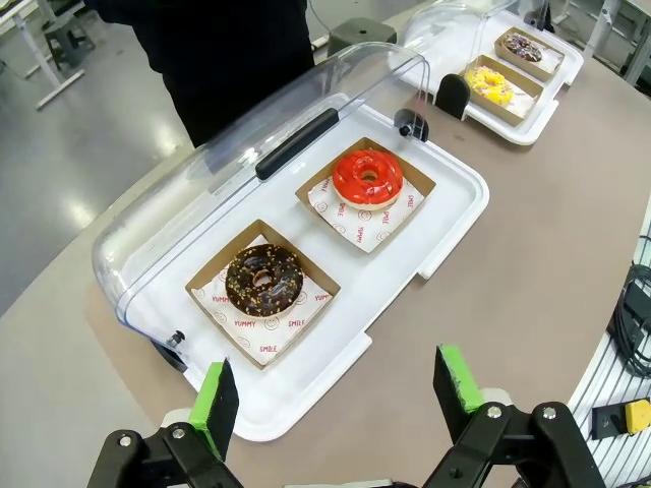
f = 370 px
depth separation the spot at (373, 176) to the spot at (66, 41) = 1.725 m.
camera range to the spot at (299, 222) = 0.489 m.
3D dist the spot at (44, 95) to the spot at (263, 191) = 3.096 m.
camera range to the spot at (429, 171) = 0.515 m.
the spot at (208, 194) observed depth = 0.302 m.
